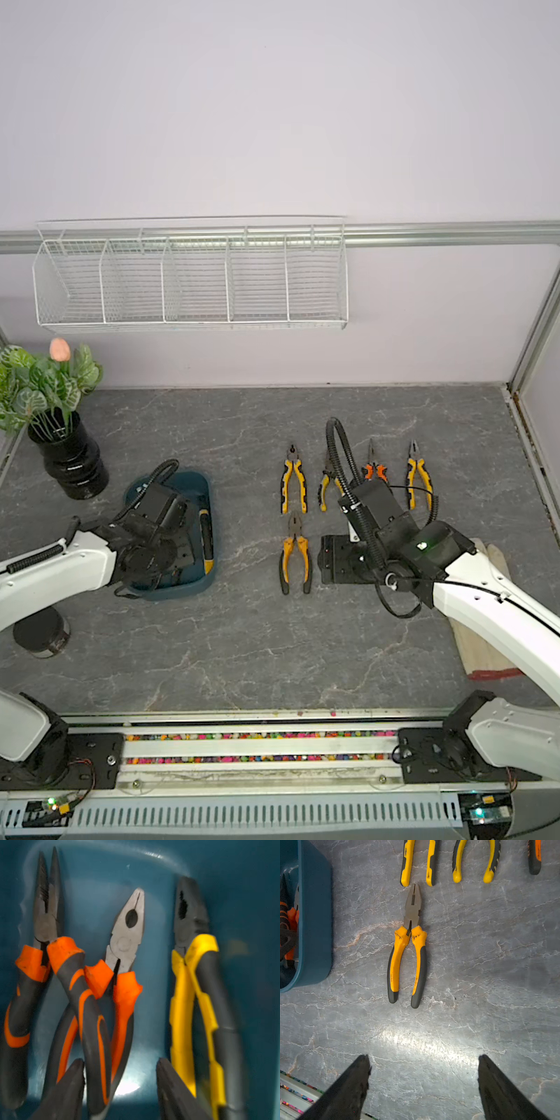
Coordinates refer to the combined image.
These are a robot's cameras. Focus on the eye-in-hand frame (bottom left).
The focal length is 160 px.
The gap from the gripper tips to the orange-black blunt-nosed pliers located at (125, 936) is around 8 centimetres.
